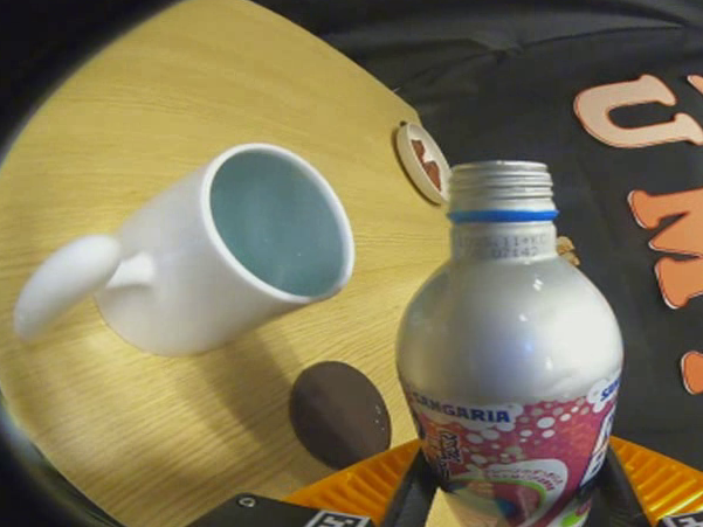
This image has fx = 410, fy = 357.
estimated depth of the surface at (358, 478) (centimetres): 10
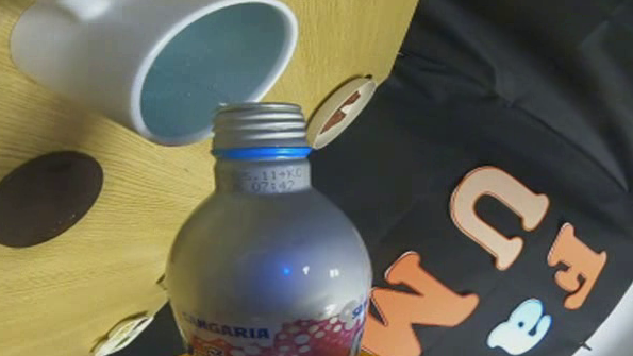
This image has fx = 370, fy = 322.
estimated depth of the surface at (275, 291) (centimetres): 8
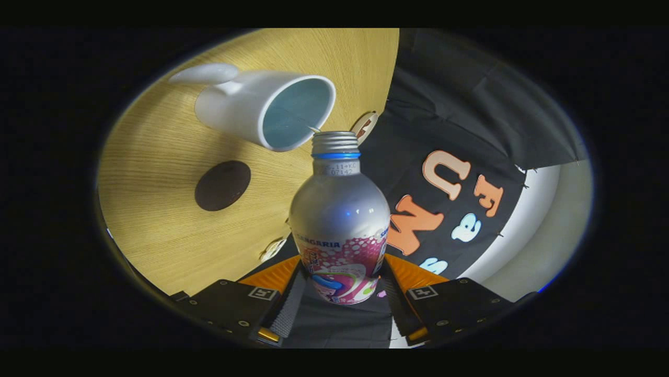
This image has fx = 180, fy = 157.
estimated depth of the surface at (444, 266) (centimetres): 85
